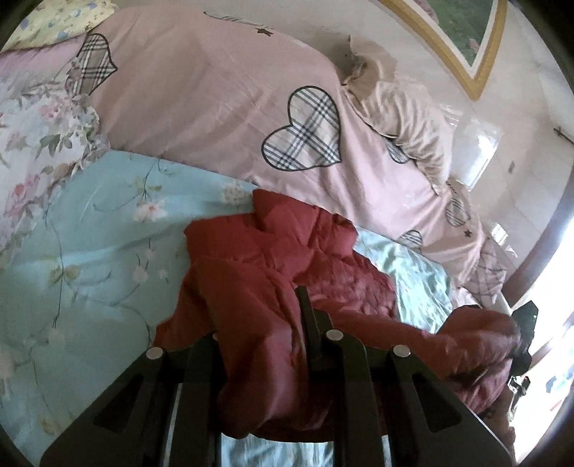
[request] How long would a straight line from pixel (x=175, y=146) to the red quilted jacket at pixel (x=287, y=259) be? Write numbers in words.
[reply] Thirty-three centimetres
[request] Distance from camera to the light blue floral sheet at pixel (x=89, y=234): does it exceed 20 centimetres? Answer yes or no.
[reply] Yes
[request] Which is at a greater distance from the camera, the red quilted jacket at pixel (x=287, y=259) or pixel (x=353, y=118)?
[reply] Pixel (x=353, y=118)
